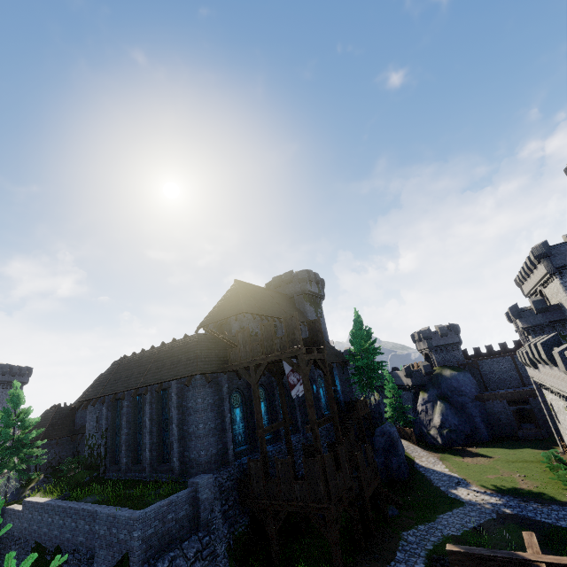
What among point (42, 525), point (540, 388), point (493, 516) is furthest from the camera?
point (540, 388)

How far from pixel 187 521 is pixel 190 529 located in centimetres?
42

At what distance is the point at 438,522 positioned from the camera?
21219 mm

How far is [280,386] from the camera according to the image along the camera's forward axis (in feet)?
68.1

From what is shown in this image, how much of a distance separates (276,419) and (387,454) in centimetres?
1647

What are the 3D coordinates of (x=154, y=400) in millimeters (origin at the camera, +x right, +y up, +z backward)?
(-9321, -8488, -20500)

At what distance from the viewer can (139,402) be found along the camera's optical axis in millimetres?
21797

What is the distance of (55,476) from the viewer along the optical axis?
29.0 m

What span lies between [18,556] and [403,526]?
2504 cm

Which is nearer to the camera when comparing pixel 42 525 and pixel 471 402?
pixel 42 525

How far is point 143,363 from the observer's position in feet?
77.4

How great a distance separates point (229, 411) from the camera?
64.1 feet

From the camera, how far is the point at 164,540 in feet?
43.8

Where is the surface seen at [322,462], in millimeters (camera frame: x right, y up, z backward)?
(2127, -9632, -15297)

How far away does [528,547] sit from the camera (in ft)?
22.2

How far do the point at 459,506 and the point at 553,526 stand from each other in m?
6.28

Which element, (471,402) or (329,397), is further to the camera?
(471,402)

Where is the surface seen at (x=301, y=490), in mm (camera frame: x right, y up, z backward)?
(991, -11287, -15469)

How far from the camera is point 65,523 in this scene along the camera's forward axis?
15930mm

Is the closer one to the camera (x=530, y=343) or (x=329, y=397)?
(x=329, y=397)

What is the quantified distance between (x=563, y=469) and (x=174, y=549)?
115 feet

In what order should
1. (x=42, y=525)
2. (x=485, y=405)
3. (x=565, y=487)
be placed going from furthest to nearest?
(x=485, y=405) > (x=565, y=487) > (x=42, y=525)

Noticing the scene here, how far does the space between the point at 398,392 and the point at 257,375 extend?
3858 cm
